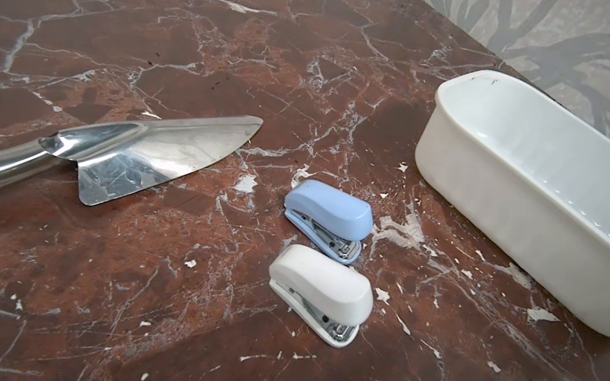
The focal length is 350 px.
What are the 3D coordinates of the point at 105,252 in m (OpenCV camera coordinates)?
(-0.116, 0.034, 0.197)

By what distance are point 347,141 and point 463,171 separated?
0.10 meters

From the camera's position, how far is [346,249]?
0.802 ft

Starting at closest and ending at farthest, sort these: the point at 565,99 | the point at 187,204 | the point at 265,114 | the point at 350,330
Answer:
the point at 350,330 < the point at 187,204 < the point at 265,114 < the point at 565,99

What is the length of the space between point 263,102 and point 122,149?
6.05 inches

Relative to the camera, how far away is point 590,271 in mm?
248

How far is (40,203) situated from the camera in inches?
8.10

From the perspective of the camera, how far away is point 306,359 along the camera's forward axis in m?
0.19

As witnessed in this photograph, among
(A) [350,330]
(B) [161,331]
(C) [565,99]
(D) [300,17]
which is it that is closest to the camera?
(B) [161,331]

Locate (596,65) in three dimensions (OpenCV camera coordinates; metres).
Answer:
(0.468, -0.184, 0.605)

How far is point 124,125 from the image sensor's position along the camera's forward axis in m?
0.23

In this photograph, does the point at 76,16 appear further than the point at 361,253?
Yes

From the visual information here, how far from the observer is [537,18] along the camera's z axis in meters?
0.66

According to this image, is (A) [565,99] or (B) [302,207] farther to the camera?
(A) [565,99]

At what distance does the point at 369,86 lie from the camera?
1.416ft

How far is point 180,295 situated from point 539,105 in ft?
1.26

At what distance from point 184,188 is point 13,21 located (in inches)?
9.10

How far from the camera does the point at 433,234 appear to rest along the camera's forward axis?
29.1 centimetres

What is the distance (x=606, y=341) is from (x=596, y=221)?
5.36 inches

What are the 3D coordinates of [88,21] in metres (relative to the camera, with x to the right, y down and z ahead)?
(-0.211, -0.152, 0.349)

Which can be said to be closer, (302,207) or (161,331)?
(161,331)

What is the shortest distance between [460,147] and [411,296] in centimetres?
12.1

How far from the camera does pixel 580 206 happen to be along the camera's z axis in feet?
1.21
